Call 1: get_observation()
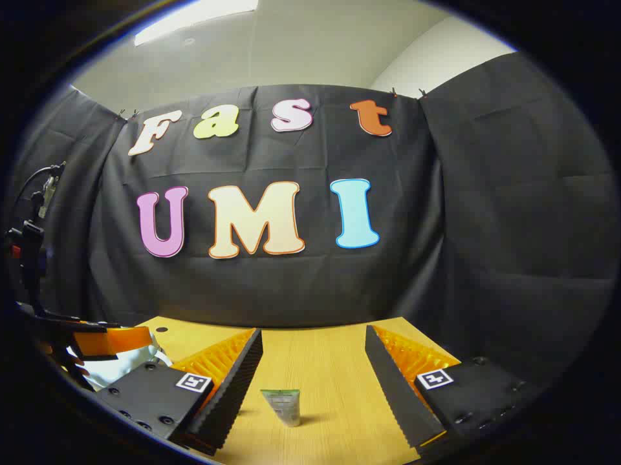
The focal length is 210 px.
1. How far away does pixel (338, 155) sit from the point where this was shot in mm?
878 mm
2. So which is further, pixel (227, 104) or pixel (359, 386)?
pixel (227, 104)
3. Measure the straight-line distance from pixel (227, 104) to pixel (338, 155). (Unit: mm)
720 mm
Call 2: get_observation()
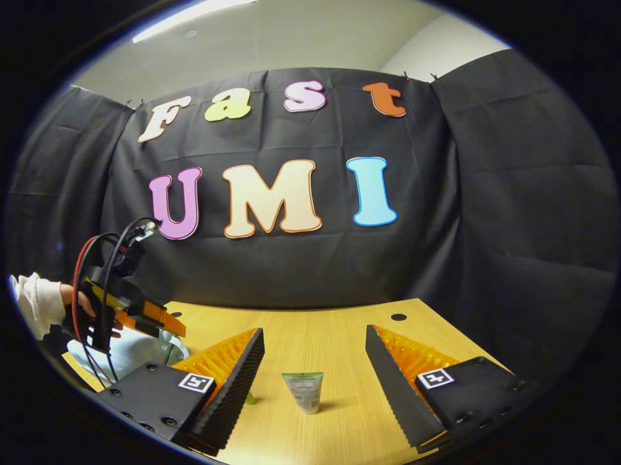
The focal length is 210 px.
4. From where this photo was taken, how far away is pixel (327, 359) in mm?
448 mm
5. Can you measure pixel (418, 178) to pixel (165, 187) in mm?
1091 mm
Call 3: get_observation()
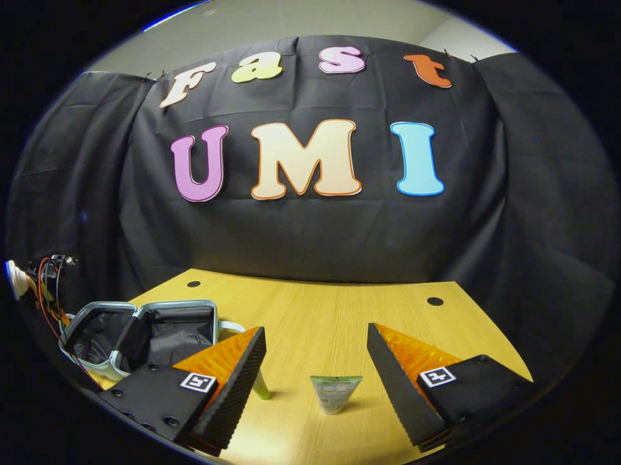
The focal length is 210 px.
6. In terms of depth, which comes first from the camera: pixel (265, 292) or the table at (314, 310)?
the table at (314, 310)
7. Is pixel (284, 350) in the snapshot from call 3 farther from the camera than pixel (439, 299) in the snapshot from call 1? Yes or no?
no
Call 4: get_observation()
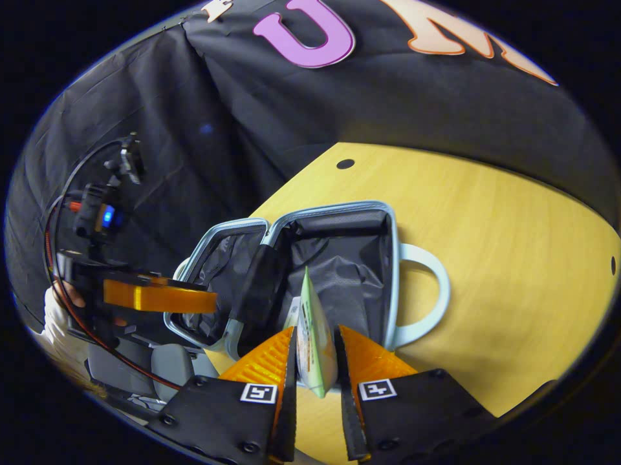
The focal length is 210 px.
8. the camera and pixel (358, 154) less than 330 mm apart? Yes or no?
no
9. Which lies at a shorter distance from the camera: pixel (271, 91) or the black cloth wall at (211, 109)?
pixel (271, 91)
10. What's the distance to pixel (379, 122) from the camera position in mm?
473 mm
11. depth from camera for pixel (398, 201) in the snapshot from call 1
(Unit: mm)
818 mm
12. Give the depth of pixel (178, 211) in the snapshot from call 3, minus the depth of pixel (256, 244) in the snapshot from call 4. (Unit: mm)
320 mm
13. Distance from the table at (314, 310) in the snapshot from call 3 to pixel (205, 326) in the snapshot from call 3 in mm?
309 mm
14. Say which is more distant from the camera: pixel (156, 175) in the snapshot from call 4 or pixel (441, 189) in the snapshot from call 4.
pixel (156, 175) in the snapshot from call 4
